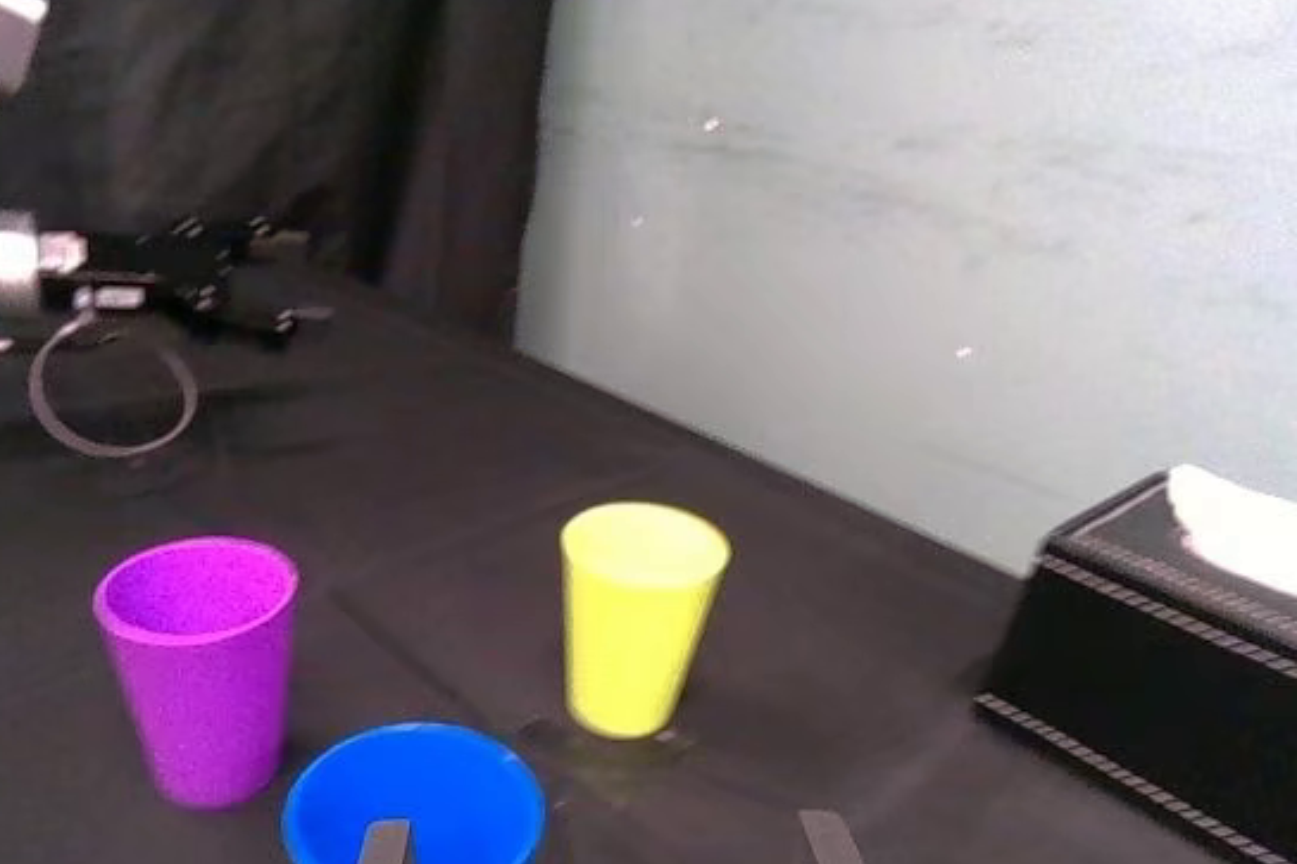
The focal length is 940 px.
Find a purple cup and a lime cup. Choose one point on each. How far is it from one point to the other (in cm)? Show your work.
Purple cup: pixel (203, 667), depth ~ 29.5 cm
Lime cup: pixel (638, 620), depth ~ 35.1 cm
Offset in the image plane ~ 14.3 cm
Depth offset = 35.1 - 29.5 = 5.6 cm
Distance = sqrt(offset in the image plane**2 + depth offset**2) = sqrt(14.3**2 + 5.6**2) = 15.4 cm
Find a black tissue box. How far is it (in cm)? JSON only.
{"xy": [1167, 658], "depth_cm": 35.3}
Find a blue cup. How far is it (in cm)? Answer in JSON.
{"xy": [441, 843], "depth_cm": 27.9}
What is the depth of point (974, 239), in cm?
75.7
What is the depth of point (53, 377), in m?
0.674
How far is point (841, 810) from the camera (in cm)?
36.5
